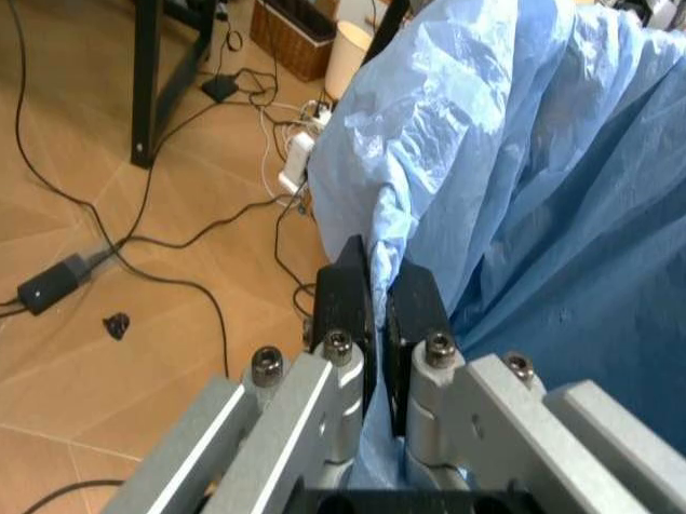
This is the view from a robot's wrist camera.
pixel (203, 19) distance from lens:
1527 mm
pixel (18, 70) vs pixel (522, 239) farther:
pixel (18, 70)
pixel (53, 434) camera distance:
647 mm
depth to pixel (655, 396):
167 mm
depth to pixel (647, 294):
163 mm
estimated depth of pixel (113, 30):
1442 mm
